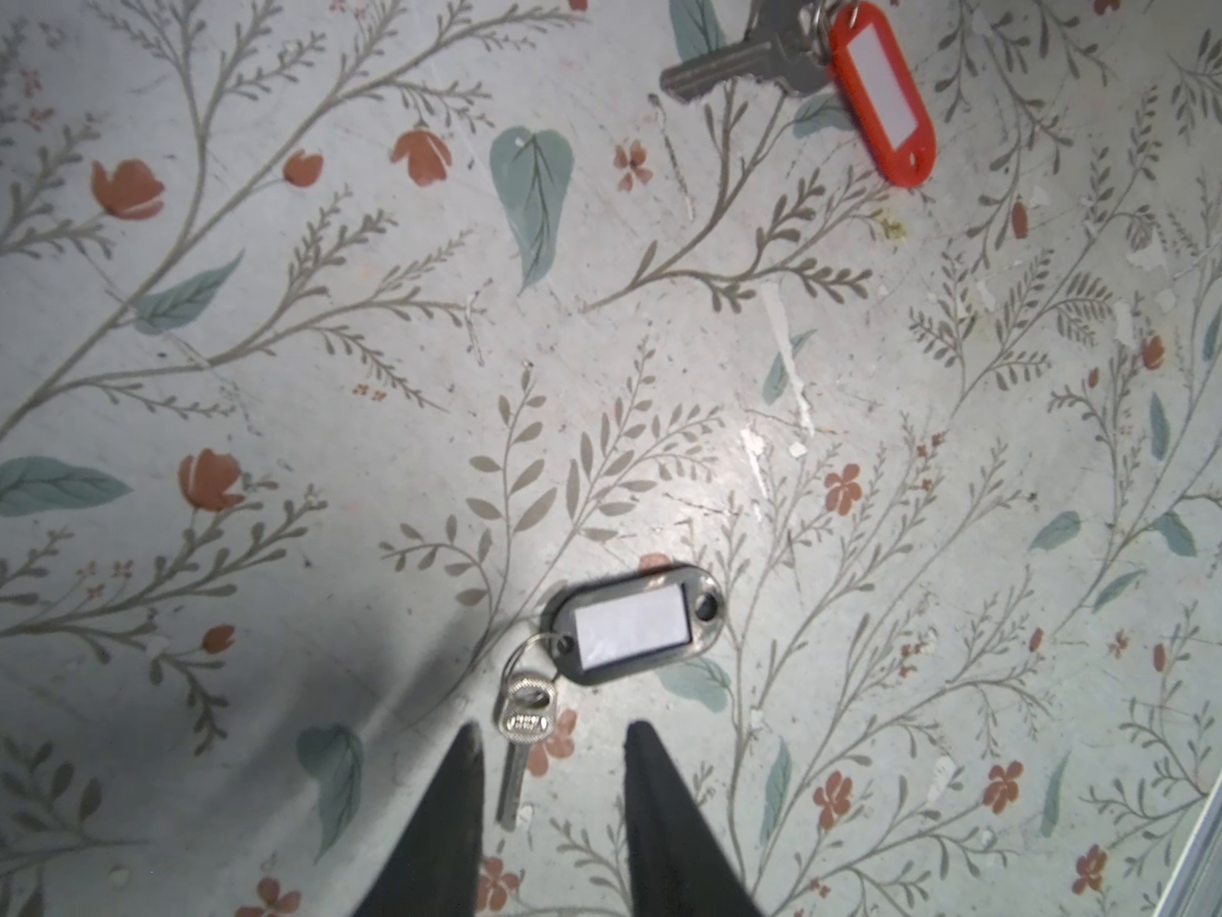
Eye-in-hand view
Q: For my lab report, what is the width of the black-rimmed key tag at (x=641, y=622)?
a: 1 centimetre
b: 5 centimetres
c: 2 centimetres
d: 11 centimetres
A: c: 2 centimetres
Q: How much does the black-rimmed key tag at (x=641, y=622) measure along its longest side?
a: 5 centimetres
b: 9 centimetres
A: a: 5 centimetres
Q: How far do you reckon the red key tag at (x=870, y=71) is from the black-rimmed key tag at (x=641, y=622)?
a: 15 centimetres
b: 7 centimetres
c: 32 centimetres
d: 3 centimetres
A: a: 15 centimetres
